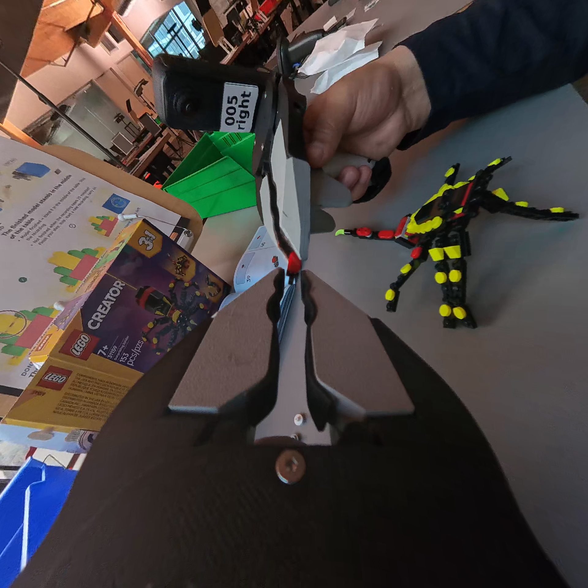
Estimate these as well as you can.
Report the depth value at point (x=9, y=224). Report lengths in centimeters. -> Approximately 28.7 centimeters.
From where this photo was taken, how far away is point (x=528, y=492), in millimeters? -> Approximately 118 millimeters.
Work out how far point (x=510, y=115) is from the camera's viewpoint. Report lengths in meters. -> Approximately 0.243 meters.
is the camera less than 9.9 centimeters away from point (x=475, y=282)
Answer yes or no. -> No.
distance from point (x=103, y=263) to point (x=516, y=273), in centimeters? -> Approximately 35.9 centimeters.
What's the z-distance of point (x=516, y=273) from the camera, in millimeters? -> Approximately 169 millimeters.
